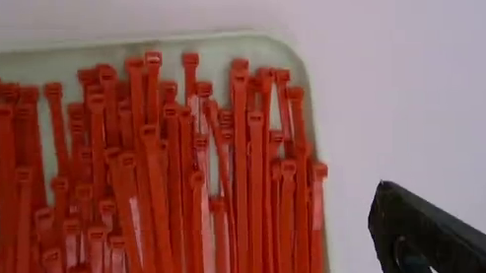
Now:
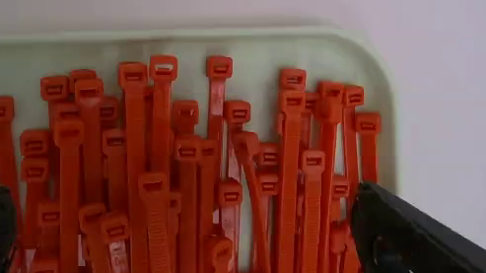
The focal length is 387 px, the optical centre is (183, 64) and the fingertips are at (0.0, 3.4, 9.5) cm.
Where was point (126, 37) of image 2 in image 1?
[129, 42]
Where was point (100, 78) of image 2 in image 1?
[114, 68]
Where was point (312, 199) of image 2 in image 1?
[256, 144]
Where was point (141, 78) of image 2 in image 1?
[139, 66]
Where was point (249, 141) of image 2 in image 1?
[212, 105]
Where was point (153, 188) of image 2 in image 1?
[149, 133]
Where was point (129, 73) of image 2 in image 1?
[132, 63]
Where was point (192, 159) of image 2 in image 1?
[174, 116]
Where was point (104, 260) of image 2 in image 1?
[121, 181]
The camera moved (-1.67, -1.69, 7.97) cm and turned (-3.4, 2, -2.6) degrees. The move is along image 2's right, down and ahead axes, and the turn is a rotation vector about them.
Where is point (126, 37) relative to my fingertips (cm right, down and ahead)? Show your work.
Match in image 1: (129, 42)
Lens distortion: small
Corrected for the turn = (129, 42) rotated by (3.4, -2, 2.6) degrees = (116, 16)
Parallax in y = 16 − 37 = -21 px
Pixels from centre = 16 − 64 = -48 px
Depth = (focal length × move down − pixels from centre × move ahead) ÷ parallax = (387 × (-1.69) − (-48) × 7.97) ÷ (-21) = (-654.03 − (-382.56)) ÷ (-21) = -271.47 ÷ (-21) = 12.9 cm
Right of the camera = (x − centre x) × depth ÷ focal length = (126 − 183) × 12.9 ÷ 387 = -1.9 cm
Down from the camera = (y − centre y) × depth ÷ focal length = (37 − 64) × 12.9 ÷ 387 = -0.9 cm
From the fingertips = (right, down, depth) − fingertips = (-1.9, -0.9, 12.9) − (0.0, 3.4, 9.5) = (-1.9, -4.3, 3.4) cm
Between the fingers? no
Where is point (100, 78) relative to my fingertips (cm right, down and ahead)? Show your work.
Match in image 1: (114, 68)
Lens distortion: small
Corrected for the turn = (114, 68) rotated by (3.4, -2, 2.6) degrees = (100, 42)
Parallax in y = 42 − 78 = -36 px
Pixels from centre = 42 − 64 = -22 px
Depth = (focal length × move down − pixels from centre × move ahead) ÷ parallax = (387 × (-1.69) − (-22) × 7.97) ÷ (-36) = (-654.03 − (-175.34)) ÷ (-36) = -478.69 ÷ (-36) = 13.3 cm
Right of the camera = (x − centre x) × depth ÷ focal length = (100 − 183) × 13.3 ÷ 387 = -2.9 cm
Down from the camera = (y − centre y) × depth ÷ focal length = (78 − 64) × 13.3 ÷ 387 = 0.5 cm
From the fingertips = (right, down, depth) − fingertips = (-2.9, 0.5, 13.3) − (0.0, 3.4, 9.5) = (-2.9, -2.9, 3.8) cm
Between the fingers? no
